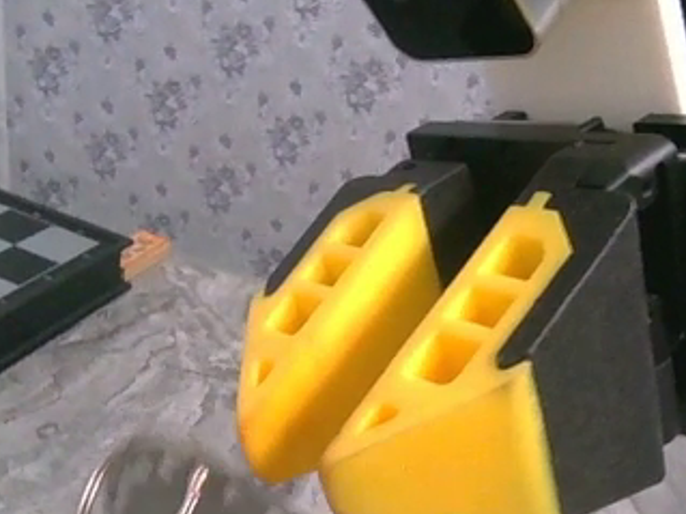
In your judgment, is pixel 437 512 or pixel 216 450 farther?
pixel 216 450

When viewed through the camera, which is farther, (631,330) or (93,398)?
(93,398)

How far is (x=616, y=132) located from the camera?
169mm

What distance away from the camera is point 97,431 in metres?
0.535

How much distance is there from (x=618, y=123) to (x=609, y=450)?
0.072 metres

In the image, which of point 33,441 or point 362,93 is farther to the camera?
point 362,93

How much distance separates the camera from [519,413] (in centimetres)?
13.1

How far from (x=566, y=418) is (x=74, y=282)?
0.535 m

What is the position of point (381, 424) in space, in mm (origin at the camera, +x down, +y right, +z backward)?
(28, 7, -141)

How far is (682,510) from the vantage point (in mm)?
540

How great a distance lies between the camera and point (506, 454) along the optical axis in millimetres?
133

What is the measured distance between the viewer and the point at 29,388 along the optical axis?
0.561m

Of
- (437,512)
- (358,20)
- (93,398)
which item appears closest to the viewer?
(437,512)

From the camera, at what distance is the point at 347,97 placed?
72.2 cm

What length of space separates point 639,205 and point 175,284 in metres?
0.576

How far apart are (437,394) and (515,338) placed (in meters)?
0.015

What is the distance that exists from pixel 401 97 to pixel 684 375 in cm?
55.8

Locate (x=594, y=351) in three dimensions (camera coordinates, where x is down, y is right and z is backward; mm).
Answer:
(16, 43, -140)

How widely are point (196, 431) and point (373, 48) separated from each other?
33.9 centimetres

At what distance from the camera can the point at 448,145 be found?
7.57 inches

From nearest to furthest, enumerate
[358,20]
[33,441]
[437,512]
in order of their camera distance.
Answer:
[437,512] < [33,441] < [358,20]

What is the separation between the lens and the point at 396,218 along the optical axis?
174 mm

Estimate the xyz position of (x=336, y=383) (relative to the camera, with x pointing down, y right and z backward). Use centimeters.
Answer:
(2.5, -0.1, -16.6)
